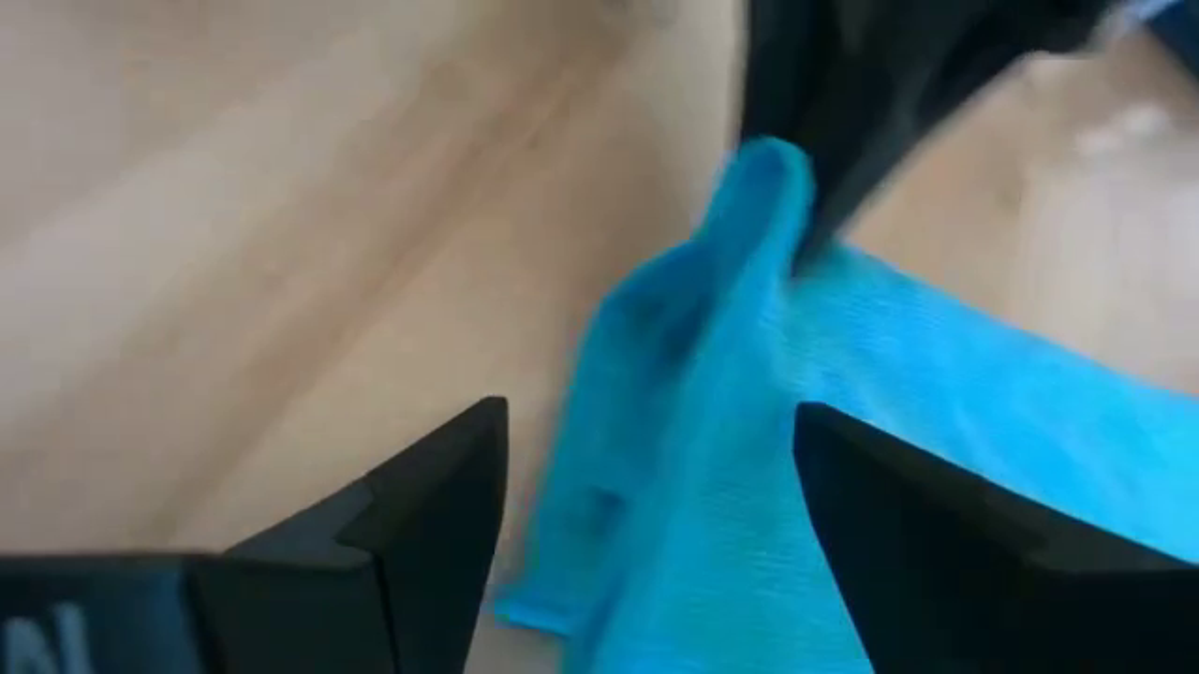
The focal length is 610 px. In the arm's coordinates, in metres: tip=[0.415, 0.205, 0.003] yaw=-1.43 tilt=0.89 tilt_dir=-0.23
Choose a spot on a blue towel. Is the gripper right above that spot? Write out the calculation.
Blue towel: at (677, 573)
Going straight down, the gripper lands at: (626, 458)
Gap right in the picture ~ 0.011 m
Gap up in the picture ~ -0.021 m
Picture right, in the arm's axes = (cos(yaw), sin(yaw)) = (cos(-1.43), sin(-1.43)) = (0.140, -0.990)
Picture up, in the arm's axes = (-sin(yaw), cos(yaw)) = (0.990, 0.140)
Move = gap right * picture right + gap up * picture up = 0.011 * (0.140, -0.990) + (-0.021) * (0.990, 0.140) = (-0.019, -0.014) m
New position = tip + move = (0.415, 0.205) + (-0.019, -0.014) = (0.396, 0.191) m
Distance to move = sqrt((-0.019)**2 + (-0.014)**2) = 0.024 m
Lined up (within 0.02 m)? 0.024 >= 0.02, so no
